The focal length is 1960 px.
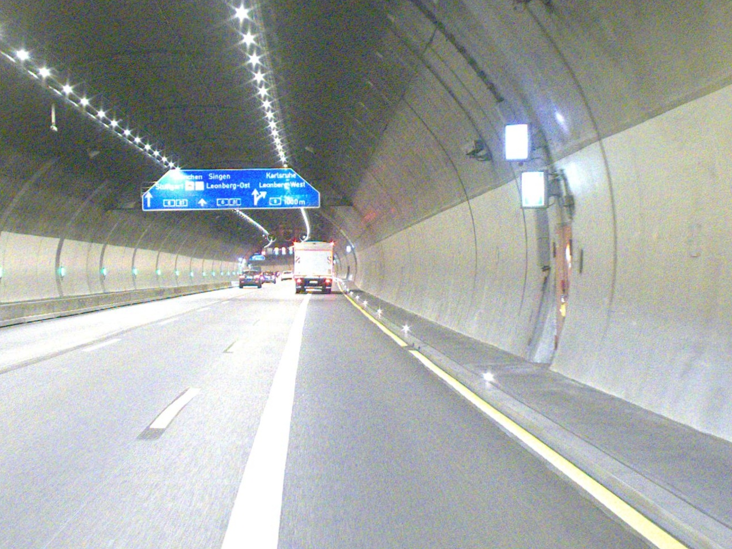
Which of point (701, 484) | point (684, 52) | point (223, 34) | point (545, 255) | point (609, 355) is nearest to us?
point (701, 484)

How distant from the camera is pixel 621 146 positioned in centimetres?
2367

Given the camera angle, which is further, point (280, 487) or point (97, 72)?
point (97, 72)

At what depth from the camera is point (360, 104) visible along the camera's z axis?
188 ft

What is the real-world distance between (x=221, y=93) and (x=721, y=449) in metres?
61.2

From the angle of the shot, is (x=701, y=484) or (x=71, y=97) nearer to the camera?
(x=701, y=484)

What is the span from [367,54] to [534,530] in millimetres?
33102

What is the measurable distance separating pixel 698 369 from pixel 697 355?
0.79 feet

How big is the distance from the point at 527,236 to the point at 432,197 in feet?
81.2

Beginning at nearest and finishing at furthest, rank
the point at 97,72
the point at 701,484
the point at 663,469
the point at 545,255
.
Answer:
1. the point at 701,484
2. the point at 663,469
3. the point at 545,255
4. the point at 97,72

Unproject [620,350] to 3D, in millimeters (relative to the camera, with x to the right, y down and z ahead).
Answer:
(3054, 908, 23593)

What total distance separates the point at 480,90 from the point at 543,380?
9920 mm

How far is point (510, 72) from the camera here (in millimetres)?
29586

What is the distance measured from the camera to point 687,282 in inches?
798

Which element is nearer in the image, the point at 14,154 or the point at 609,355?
the point at 609,355

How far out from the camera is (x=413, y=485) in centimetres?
1428

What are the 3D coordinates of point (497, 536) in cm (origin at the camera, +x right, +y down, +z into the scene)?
(76, 151, 1142)

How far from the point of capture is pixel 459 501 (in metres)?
13.1

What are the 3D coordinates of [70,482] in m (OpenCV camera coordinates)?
(-2.11, 1.47, 13.92)

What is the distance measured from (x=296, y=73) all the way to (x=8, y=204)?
68.2 ft

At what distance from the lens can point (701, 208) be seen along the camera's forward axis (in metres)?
19.5

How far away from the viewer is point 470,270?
51187mm

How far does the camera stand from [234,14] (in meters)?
49.7
